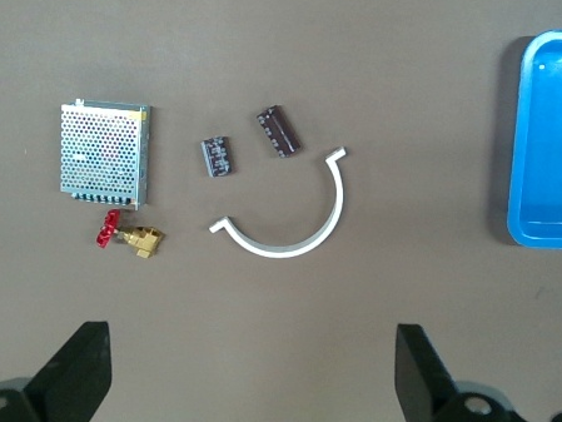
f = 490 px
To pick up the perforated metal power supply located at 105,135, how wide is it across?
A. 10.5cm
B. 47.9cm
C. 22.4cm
A
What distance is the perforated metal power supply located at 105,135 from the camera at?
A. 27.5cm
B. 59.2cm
B
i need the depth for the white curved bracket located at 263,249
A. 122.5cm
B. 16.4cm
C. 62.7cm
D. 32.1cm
C
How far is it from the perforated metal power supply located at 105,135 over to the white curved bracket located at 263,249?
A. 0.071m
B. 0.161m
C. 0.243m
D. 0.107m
C
